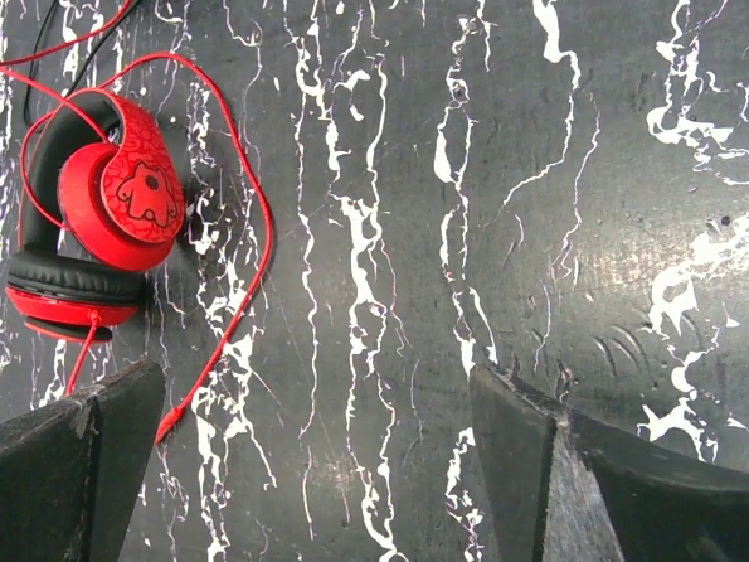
In a left-to-right mirrored copy of this picture, which half holds the red headphones at column 105, row 185: left or right?
=> Right.
Viewed upside down, would the dark ear cup at column 52, row 276 look lower in the photo than the red headphones at column 105, row 185?
=> No.
